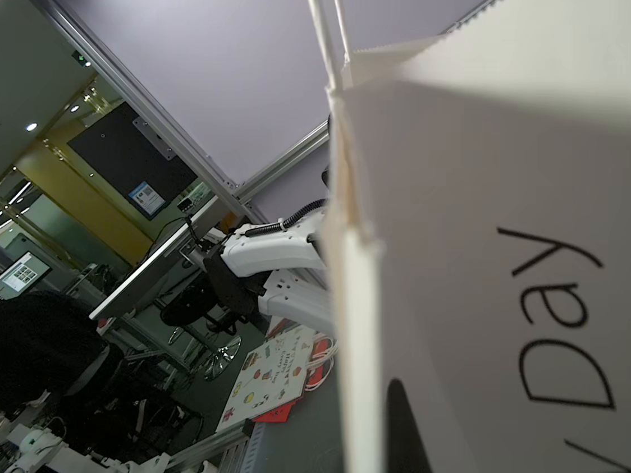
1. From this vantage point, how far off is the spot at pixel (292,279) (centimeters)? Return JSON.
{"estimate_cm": 54.5}
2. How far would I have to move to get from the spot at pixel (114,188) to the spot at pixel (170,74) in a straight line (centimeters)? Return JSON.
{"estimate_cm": 31.5}
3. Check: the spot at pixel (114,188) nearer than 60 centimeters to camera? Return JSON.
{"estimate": false}
